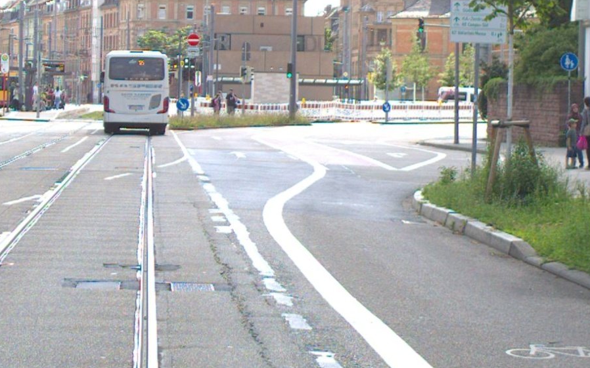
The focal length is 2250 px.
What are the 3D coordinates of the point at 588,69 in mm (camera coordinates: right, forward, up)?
(9948, 77193, 3871)

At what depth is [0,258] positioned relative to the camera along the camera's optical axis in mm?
21064

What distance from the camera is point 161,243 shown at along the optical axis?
2368cm

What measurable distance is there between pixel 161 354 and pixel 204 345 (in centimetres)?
45

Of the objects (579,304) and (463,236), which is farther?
(463,236)

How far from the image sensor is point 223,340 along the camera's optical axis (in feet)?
47.2

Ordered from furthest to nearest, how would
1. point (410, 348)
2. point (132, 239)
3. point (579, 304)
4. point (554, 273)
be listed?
point (132, 239)
point (554, 273)
point (579, 304)
point (410, 348)

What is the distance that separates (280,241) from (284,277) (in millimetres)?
4287

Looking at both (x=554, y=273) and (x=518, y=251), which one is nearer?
(x=554, y=273)

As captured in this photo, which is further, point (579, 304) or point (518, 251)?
point (518, 251)

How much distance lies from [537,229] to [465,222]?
3.87 metres

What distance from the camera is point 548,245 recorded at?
960 inches

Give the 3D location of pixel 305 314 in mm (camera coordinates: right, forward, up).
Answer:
(79, 16269, -937)

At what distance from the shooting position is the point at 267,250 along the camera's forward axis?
2257 centimetres

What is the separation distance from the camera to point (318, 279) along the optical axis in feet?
64.5

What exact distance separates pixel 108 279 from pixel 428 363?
5815mm

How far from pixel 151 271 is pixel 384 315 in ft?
12.8

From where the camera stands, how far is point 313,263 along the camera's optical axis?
21229 millimetres

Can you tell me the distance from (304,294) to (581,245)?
6.17m

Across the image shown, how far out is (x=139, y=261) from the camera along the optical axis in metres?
20.9

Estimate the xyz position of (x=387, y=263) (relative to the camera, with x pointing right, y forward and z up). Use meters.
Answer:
(0.89, 21.75, -0.76)

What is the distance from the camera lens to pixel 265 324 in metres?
15.4

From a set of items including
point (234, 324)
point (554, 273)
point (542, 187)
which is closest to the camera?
point (234, 324)
